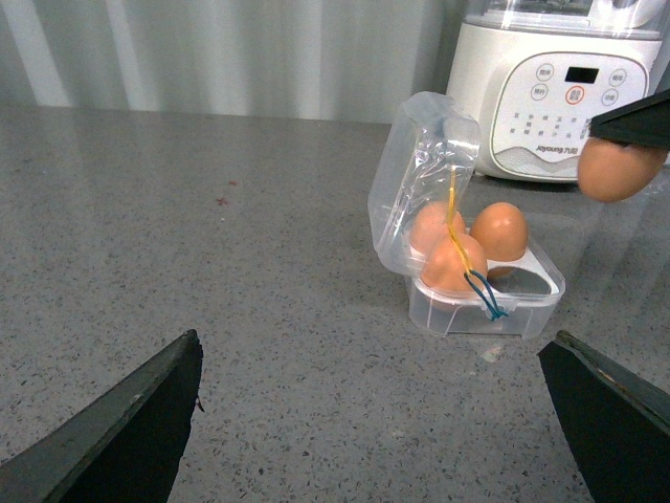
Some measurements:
* **distance to point <181, 69> minus distance to point <325, 311>:** 40.3 cm.
* **distance to point <407, 27> minus distance to point <355, 371>:** 40.6 cm.
* **distance to point <19, 213> minus distance to point <87, 281>:** 8.7 cm.
* **distance from camera to point <415, 313>:** 28.1 cm.
* **distance between point <415, 313> and point <87, 281>:** 24.1 cm.
